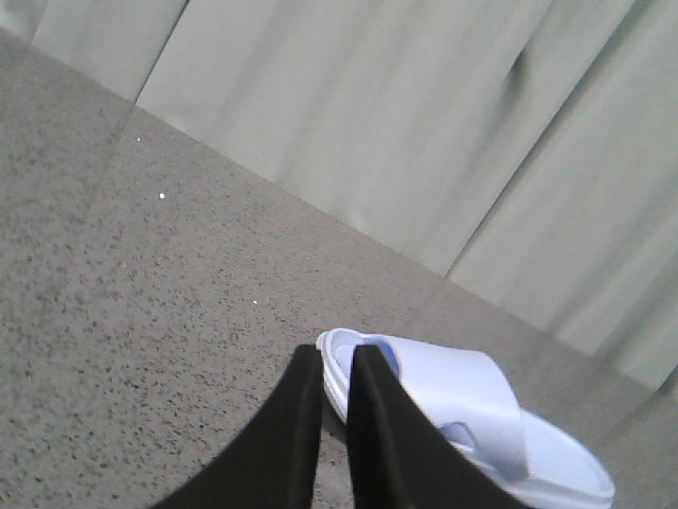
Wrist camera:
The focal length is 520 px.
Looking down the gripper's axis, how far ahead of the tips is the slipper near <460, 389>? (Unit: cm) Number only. 17.0
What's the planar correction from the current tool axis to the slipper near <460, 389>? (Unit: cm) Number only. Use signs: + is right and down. 7.7, 13.1
